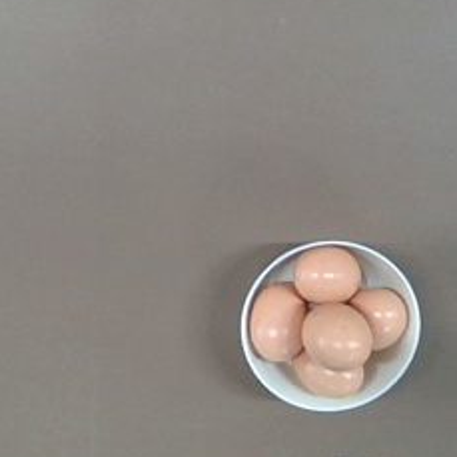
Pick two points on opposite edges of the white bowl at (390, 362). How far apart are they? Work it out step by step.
True size ~ 12.0 cm
Edges: (240, 327), (420, 327)
Apparent size = 420 - 240 = 180 px
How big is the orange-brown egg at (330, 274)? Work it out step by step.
True size ~ 4.4 cm
Edges: (294, 274), (360, 274)
Apparent size = 360 - 294 = 66 px
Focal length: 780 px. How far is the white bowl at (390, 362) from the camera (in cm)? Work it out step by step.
Depth = focal length * true size / apparent size = 780 * 12.0 / 180 = 52.0 cm
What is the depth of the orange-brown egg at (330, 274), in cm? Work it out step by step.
Depth = focal length * true size / apparent size = 780 * 4.4 / 66 = 52.0 cm
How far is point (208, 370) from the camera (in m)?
0.569
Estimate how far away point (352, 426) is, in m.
0.572
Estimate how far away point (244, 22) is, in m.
0.527
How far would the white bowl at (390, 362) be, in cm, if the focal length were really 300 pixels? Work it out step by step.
Depth = focal length * true size / apparent size = 300 * 12.0 / 180 = 20.0 cm
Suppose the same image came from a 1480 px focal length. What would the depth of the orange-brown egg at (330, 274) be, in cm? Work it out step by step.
Depth = focal length * true size / apparent size = 1480 * 4.4 / 66 = 98.7 cm
